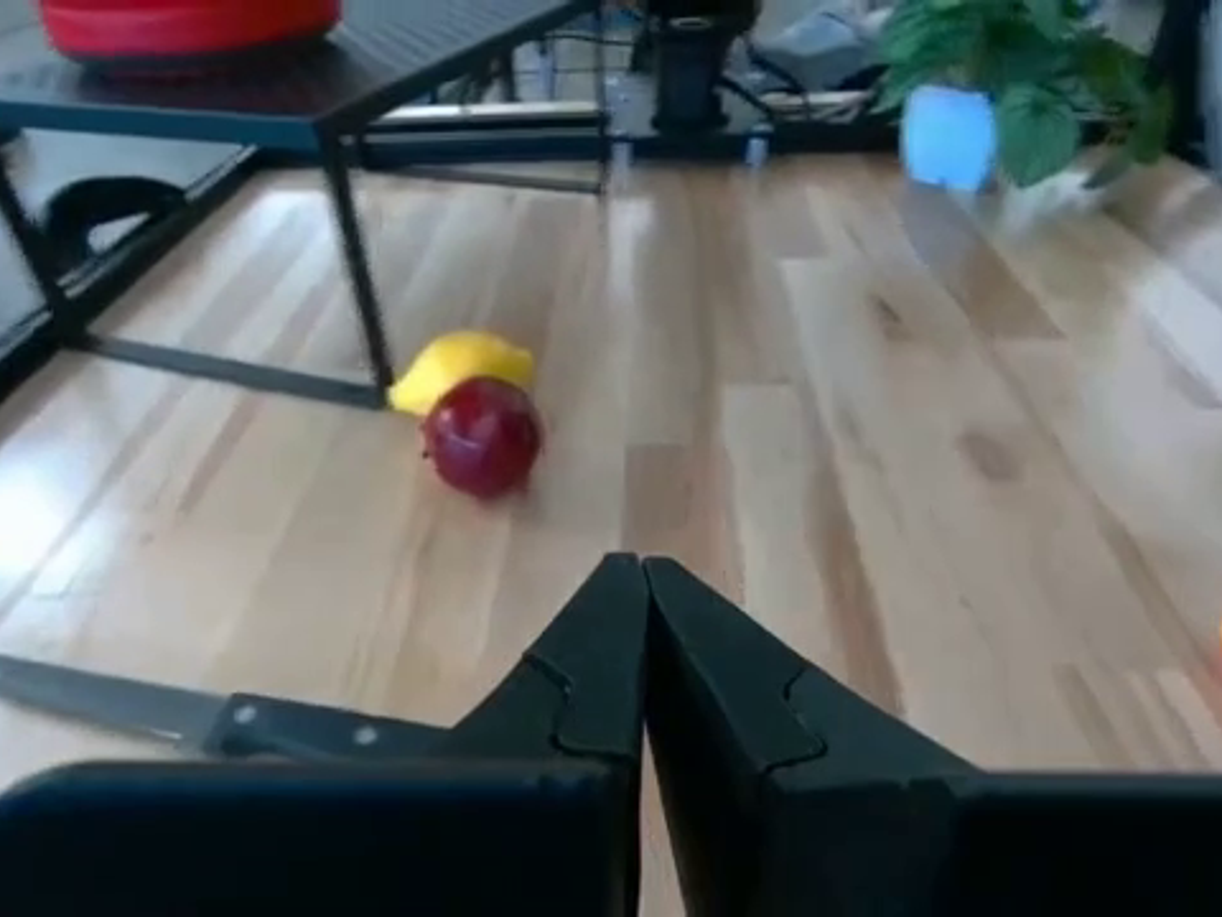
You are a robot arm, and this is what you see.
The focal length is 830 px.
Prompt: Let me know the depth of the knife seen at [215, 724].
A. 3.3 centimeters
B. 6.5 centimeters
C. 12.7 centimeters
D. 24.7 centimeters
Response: D

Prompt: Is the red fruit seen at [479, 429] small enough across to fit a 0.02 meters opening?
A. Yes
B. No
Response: B

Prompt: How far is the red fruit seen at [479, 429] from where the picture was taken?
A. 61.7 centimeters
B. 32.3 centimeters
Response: B

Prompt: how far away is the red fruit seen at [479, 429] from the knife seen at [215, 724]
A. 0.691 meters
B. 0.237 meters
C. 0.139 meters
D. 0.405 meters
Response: C

